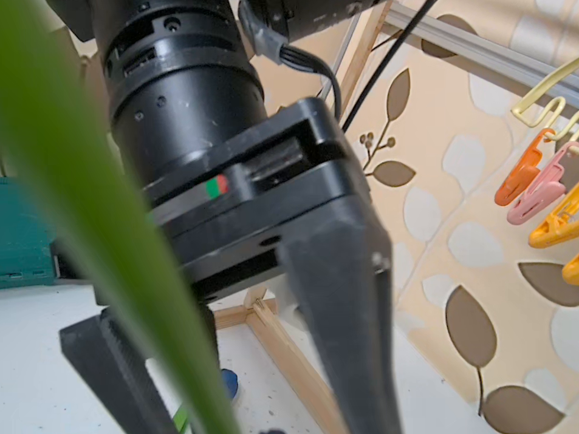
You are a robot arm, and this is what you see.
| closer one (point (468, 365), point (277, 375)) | point (277, 375) |
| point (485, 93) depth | 25.4 inches |
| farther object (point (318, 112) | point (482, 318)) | point (482, 318) |
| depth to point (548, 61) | 23.4 inches |
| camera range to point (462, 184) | 25.8 inches |
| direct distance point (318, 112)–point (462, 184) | 23.7 inches |
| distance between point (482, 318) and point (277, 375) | 12.5 inches |
